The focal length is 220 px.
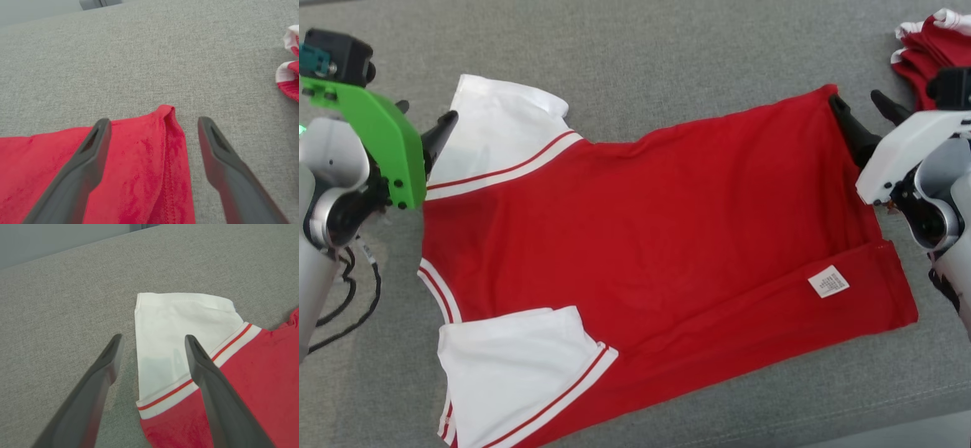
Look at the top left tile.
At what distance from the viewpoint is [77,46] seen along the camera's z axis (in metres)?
0.239

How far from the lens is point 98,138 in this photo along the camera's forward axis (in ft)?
0.302

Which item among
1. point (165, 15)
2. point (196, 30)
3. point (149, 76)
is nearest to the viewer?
point (149, 76)

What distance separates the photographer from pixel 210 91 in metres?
0.173

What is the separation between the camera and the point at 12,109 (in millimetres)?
202

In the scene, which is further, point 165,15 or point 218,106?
point 165,15

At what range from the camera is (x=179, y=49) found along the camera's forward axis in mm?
205

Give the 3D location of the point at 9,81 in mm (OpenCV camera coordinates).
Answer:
(-149, -33, 226)

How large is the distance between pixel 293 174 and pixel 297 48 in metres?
0.090

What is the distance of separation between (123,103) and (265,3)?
0.601ft

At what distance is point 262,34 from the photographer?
19.6 centimetres

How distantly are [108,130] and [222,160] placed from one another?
0.052m

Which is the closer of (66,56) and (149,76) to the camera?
(149,76)

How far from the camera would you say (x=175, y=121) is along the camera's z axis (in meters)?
0.161

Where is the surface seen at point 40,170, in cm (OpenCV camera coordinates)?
(-8.1, 4.3, 15.9)

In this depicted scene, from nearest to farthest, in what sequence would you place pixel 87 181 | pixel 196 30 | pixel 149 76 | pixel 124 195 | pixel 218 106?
pixel 87 181, pixel 124 195, pixel 218 106, pixel 149 76, pixel 196 30

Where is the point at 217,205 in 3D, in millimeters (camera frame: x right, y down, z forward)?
(42, 57, 133)

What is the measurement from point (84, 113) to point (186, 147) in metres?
0.090

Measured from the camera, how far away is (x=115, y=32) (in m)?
0.240

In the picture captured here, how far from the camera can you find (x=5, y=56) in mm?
256

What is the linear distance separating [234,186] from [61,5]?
651 mm

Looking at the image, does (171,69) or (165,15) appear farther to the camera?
(165,15)

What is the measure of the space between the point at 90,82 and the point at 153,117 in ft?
0.252
